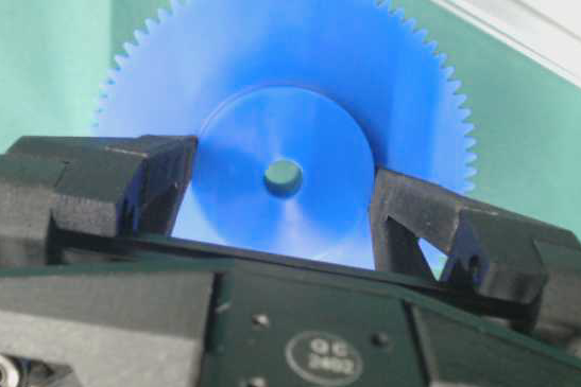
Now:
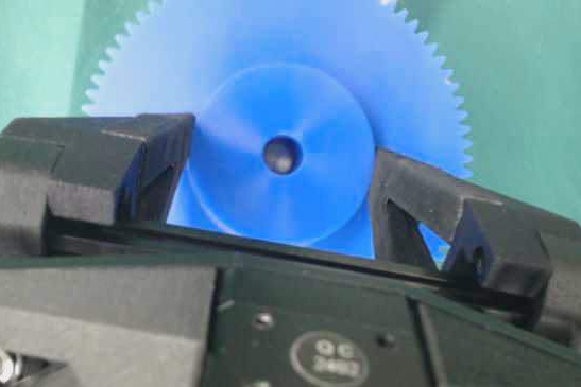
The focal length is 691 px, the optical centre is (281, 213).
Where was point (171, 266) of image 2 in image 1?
moved
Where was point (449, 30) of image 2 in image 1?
out of view
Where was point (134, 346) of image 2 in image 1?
moved
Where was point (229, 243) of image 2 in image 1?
moved
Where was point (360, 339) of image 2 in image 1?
moved
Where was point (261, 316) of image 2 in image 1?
moved
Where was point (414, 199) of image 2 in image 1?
moved
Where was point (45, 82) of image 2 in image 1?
out of view
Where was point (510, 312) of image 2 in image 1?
moved
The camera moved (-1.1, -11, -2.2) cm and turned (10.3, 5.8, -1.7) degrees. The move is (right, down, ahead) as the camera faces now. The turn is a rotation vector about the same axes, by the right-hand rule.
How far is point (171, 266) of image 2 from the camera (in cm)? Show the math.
In image 1: it moved, so can't triangulate
Depth by eye ≈ 10.0 cm
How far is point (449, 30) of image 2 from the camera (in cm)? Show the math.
In image 1: out of view, so can't triangulate
Depth by eye ≈ 29.1 cm
